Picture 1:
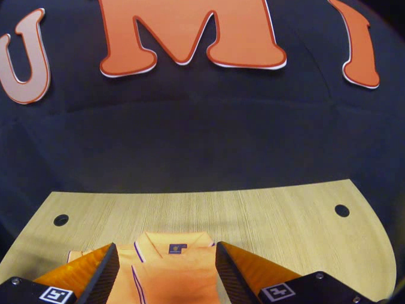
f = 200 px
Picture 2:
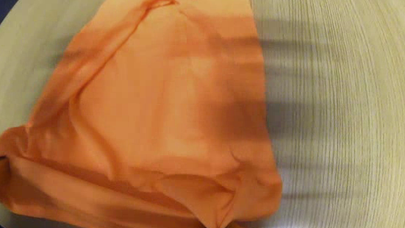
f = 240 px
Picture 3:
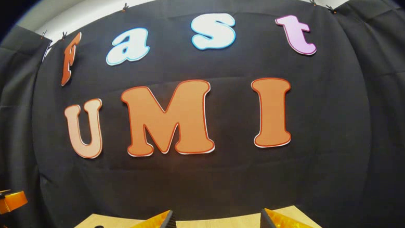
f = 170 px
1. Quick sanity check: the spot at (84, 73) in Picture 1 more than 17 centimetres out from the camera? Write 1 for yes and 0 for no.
1
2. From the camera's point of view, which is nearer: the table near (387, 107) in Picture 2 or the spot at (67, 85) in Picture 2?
The nearer one is the table near (387, 107) in Picture 2.
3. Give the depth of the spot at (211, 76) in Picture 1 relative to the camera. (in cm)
34 centimetres from the camera.
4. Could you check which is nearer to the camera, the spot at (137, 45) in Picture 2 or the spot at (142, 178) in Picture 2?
Going with the spot at (142, 178) in Picture 2.
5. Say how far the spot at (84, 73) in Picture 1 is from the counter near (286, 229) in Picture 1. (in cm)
About 61 centimetres.
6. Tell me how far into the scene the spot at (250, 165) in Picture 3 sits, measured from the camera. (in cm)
Roughly 61 centimetres from the viewpoint.
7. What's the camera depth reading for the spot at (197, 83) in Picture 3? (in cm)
That's 62 centimetres.
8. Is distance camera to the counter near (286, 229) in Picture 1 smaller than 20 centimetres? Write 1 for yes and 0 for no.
0
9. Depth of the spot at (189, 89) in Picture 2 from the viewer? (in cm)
Its depth is about 19 centimetres.
